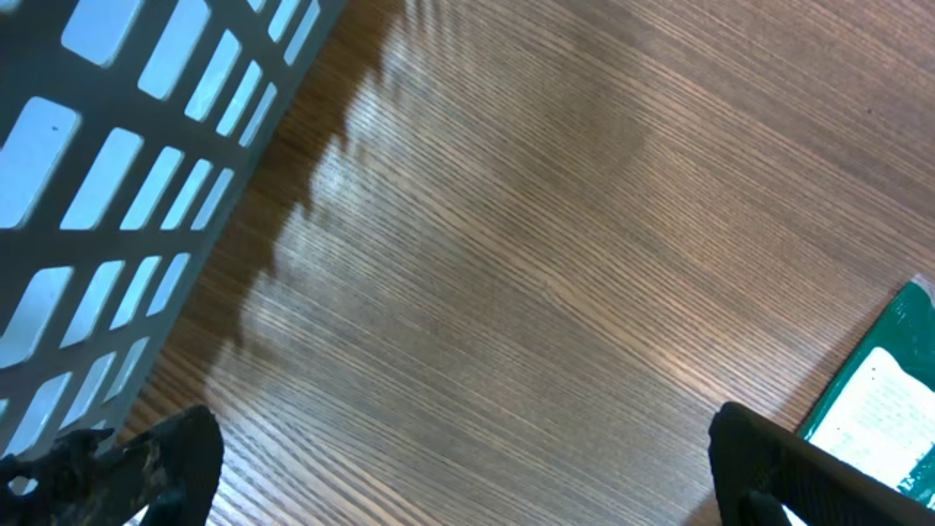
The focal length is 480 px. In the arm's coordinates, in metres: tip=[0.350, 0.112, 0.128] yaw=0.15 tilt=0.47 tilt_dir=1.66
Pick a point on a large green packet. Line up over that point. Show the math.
Large green packet: pixel (868, 422)
Going straight down, the gripper lands at: (456, 336)
Error right in the image ≈ 0.214 m
Error up in the image ≈ -0.044 m
Image right, in the arm's axes = (cos(yaw), sin(yaw)) = (cos(0.15), sin(0.15)) = (0.989, 0.149)
Image up, in the arm's axes = (-sin(yaw), cos(yaw)) = (-0.149, 0.989)
Move = error right × image right + error up × image up = 0.214 × (0.989, 0.149) + (-0.044) × (-0.149, 0.989) = (0.218, -0.012) m
Target = tip + move = (0.350, 0.112) + (0.218, -0.012) = (0.568, 0.100) m
Length of the move = √(0.218² + (-0.012)²) = 0.218 m
Lined up already (within 0.02 m)? 0.218 ≥ 0.02, so no
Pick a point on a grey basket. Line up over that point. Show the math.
Grey basket: pixel (151, 82)
Going straight down, the gripper lands at: (456, 336)
Error right in the image ≈ -0.087 m
Error up in the image ≈ 0.085 m
Image right, in the arm's axes = (cos(yaw), sin(yaw)) = (cos(0.15), sin(0.15)) = (0.989, 0.149)
Image up, in the arm's axes = (-sin(yaw), cos(yaw)) = (-0.149, 0.989)
Move = error right × image right + error up × image up = -0.087 × (0.989, 0.149) + 0.085 × (-0.149, 0.989) = (-0.099, 0.071) m
Target = tip + move = (0.350, 0.112) + (-0.099, 0.071) = (0.251, 0.183) m
Length of the move = √((-0.099)² + 0.071²) = 0.122 m
Lined up already (within 0.02 m)? 0.122 ≥ 0.02, so no
